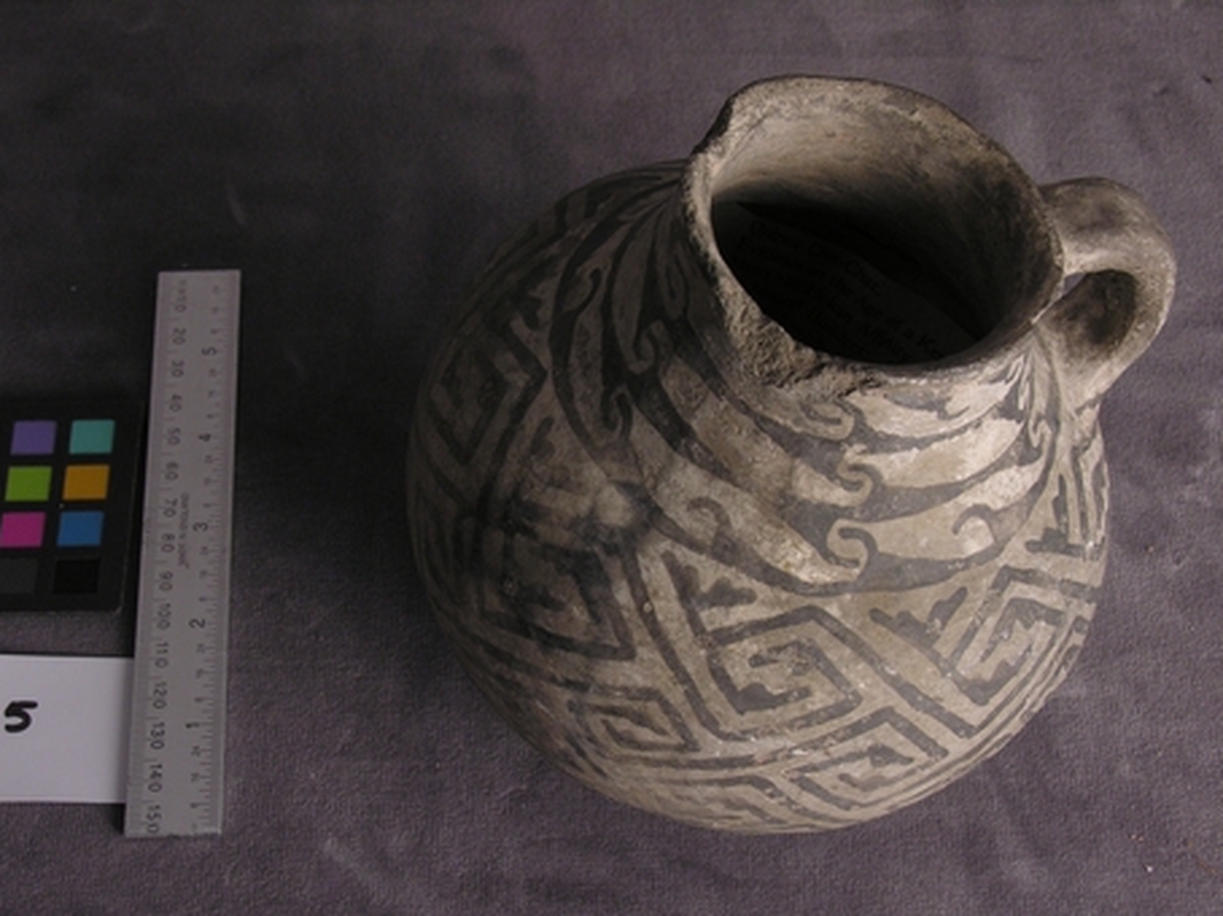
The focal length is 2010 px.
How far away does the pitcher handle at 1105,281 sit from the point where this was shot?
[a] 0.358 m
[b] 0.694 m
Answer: a
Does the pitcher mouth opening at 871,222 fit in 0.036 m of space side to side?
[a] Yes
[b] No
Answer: b
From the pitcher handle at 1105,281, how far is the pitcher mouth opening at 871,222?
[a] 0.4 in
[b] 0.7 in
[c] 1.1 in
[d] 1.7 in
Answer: d
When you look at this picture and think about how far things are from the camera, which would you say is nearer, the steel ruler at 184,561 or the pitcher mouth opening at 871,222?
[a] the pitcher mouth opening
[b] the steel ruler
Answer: a
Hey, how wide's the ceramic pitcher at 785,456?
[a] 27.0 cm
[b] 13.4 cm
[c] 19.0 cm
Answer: b
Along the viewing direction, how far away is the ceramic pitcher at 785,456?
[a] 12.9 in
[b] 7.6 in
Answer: a
